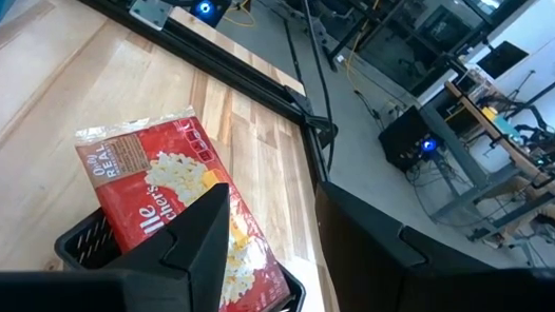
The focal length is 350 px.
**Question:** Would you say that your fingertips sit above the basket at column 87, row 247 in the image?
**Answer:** Yes.

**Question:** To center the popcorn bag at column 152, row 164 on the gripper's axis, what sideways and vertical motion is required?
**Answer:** 78 mm left, then 41 mm down.

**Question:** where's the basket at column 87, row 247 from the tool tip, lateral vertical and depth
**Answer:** 112 mm left, then 80 mm down, then 82 mm forward.

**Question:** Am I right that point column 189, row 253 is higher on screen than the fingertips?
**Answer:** No.

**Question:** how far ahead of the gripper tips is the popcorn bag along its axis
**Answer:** 122 mm.

